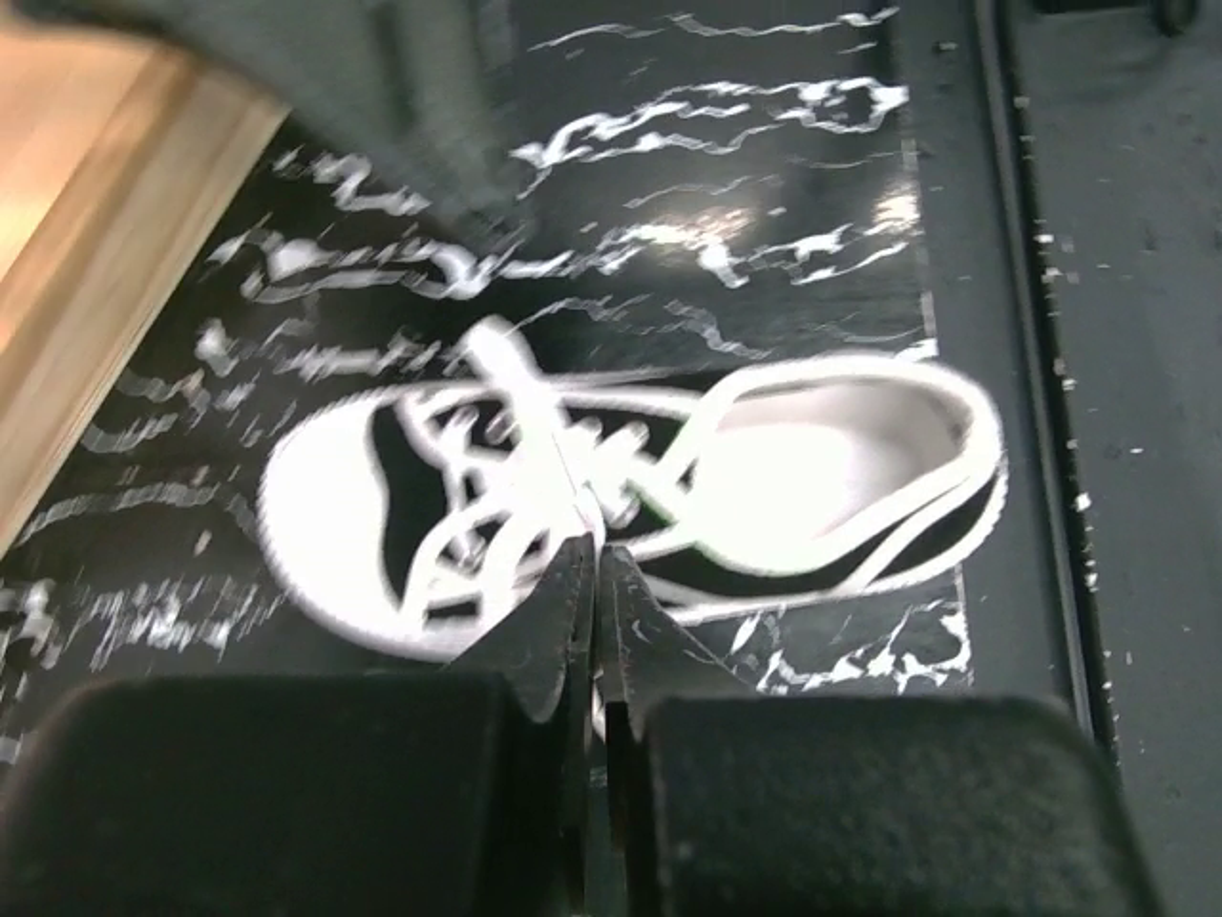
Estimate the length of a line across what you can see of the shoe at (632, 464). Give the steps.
Real size ≈ 22.6 cm
Endpoints: (262, 519), (995, 412)
Size in the image = √((995 − 262)² + (519 − 412)²) = 741 px
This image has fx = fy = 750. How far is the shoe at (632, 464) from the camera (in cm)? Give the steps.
Depth = focal length × real size ÷ size in the image = 750 × 22.6 ÷ 741 = 22.9 cm
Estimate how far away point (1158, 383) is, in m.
0.265
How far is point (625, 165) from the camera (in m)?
0.302
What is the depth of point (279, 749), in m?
0.033
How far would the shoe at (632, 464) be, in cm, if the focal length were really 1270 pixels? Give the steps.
Depth = focal length × real size ÷ size in the image = 1270 × 22.6 ÷ 741 = 38.7 cm
